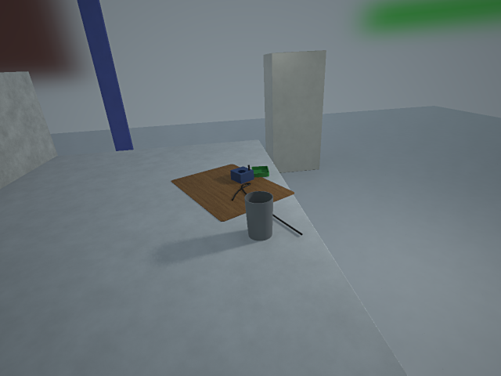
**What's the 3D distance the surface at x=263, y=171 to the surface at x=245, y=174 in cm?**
11.9

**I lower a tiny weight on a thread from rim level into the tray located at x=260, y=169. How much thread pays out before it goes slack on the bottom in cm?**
1.4

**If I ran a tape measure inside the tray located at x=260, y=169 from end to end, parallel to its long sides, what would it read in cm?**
7.3

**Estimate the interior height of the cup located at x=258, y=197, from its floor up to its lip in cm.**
10.3

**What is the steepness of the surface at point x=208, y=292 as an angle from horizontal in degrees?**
0

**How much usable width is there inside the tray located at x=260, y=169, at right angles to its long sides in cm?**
6.2

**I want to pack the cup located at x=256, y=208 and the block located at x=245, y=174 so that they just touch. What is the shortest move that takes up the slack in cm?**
29.4

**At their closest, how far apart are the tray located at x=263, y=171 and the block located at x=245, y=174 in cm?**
0.9

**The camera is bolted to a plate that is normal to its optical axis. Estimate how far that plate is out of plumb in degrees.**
24

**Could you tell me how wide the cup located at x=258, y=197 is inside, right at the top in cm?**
6.5

